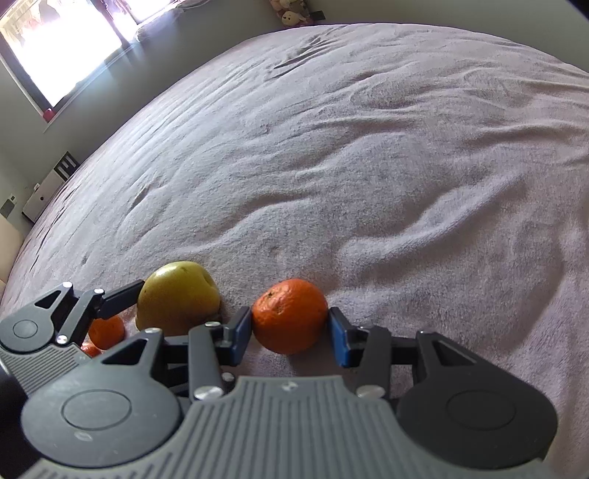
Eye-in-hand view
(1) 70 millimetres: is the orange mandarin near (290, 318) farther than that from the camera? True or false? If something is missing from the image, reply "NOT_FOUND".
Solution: True.
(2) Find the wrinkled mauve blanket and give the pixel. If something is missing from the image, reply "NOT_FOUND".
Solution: (368, 148)
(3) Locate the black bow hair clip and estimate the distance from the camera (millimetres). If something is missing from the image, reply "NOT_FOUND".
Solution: NOT_FOUND
